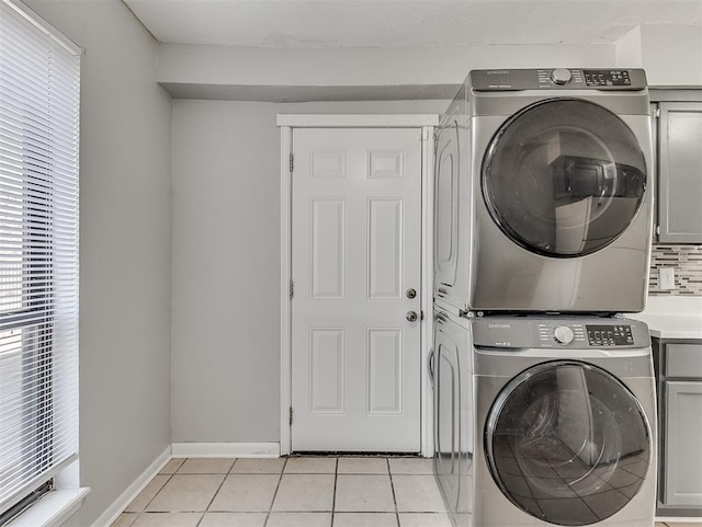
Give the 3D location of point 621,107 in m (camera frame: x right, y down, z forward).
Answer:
(1.07, -0.62, 1.79)

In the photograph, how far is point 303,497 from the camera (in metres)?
2.33

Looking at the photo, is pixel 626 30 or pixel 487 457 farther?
pixel 626 30

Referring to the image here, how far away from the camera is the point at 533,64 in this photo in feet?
8.48

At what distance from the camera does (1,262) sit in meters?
1.44

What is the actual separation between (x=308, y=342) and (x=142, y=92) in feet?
5.56

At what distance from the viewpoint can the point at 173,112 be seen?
283 cm

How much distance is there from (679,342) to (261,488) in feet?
7.19

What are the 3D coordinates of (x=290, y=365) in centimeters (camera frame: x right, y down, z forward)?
(-38, 64, 282)

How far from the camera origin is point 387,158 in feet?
9.23

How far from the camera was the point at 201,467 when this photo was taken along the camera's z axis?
8.79 ft

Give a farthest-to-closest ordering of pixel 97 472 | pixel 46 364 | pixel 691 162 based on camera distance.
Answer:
pixel 691 162
pixel 97 472
pixel 46 364

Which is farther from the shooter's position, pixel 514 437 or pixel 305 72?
pixel 305 72

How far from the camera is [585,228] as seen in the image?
69.0 inches

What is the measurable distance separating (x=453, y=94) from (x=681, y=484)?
2331 millimetres

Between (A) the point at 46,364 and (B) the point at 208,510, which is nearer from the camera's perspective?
(A) the point at 46,364

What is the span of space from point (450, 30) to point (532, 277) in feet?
4.81

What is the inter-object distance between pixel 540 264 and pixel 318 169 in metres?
1.53

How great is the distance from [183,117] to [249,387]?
5.73ft

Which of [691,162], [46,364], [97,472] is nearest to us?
[46,364]

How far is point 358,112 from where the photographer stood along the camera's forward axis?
284 centimetres

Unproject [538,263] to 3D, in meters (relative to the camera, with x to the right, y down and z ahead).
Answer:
(0.74, 0.00, 1.78)

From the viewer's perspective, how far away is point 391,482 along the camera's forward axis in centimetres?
247
